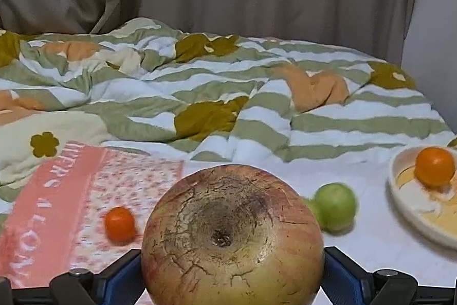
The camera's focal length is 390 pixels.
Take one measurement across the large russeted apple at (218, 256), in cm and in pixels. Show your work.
Real span ≈ 6.4 cm
Edges: (141, 256), (324, 256)
Span in the image = 324 − 141 = 183 px
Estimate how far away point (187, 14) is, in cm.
148.6
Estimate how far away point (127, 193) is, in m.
0.448
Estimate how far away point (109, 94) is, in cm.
97.9
